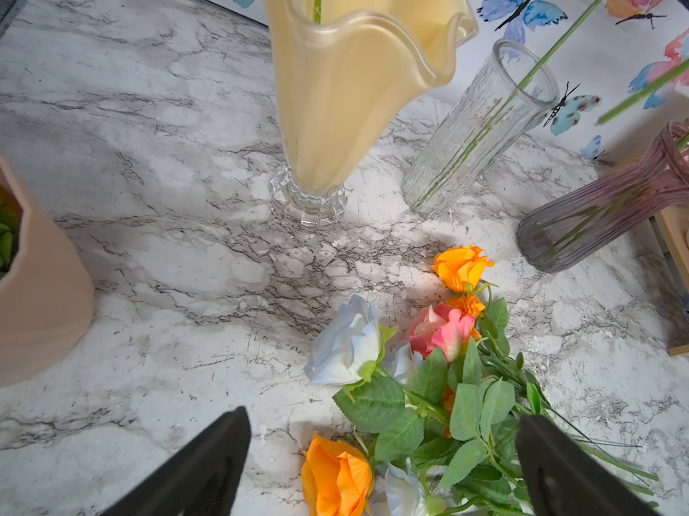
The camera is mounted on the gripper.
(1) From the purple vase located at (580, 221), in which camera directions and by how much does the orange rose located at (336, 471) lie? Left/right, up/down, forward/back please.
A: 0.30 m to the right; 0.21 m up; 0.15 m back B: 0.30 m to the right; 0.21 m down; 0.15 m back C: 0.30 m to the left; 0.21 m up; 0.15 m back D: 0.30 m to the left; 0.21 m down; 0.15 m back
Solution: D
(2) What horizontal direction, left or right, takes the tan pot located at (46, 321) to the orange rose located at (336, 471) in this picture?
A: right B: left
Solution: A
(3) is the pale blue-white rose located at (348, 345) on the right or left of the robot hand in this shot?
A: right B: left
Solution: B
(4) Horizontally, relative to the pink rose located at (439, 328), is the tan pot located at (46, 321) left or right in the picture?
A: left B: right
Solution: A
